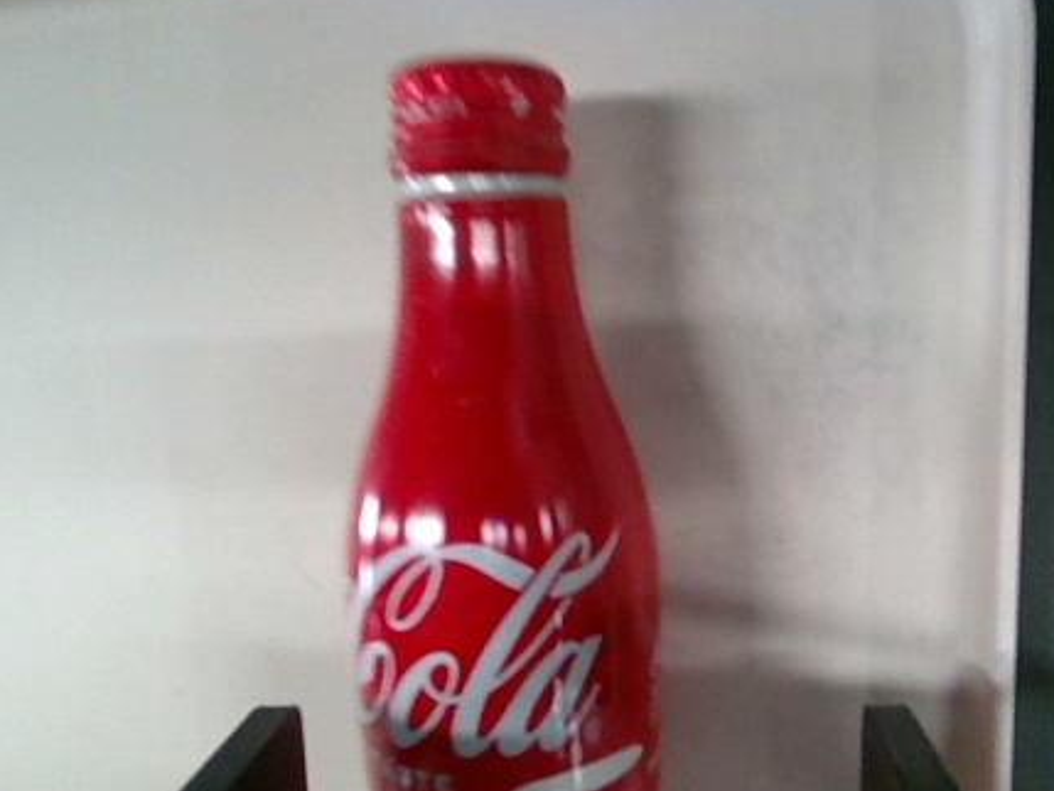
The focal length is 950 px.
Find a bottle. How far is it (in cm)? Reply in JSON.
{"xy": [487, 620], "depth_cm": 14.7}
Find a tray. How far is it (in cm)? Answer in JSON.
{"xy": [79, 298], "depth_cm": 23.0}
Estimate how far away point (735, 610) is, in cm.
19.1
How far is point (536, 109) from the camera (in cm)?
15.6
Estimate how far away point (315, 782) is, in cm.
22.6
